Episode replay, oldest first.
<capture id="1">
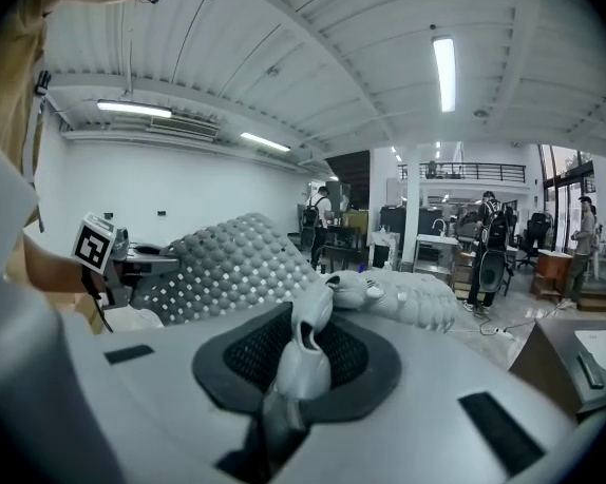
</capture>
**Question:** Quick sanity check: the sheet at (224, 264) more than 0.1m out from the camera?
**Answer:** yes

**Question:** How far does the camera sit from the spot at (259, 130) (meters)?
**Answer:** 2.68m from the camera.

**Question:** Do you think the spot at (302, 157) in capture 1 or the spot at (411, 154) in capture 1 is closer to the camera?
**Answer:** The spot at (411, 154) in capture 1 is nearer.

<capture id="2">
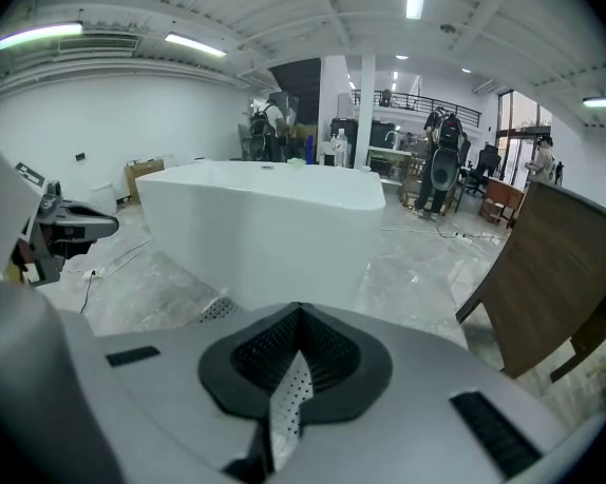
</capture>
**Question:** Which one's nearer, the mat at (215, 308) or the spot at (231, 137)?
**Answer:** The mat at (215, 308) sits closer.

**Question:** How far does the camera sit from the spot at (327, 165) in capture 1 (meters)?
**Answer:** The camera is 4.52m from the spot at (327, 165) in capture 1.

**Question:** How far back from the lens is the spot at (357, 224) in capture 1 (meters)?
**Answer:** The camera is 3.31m from the spot at (357, 224) in capture 1.

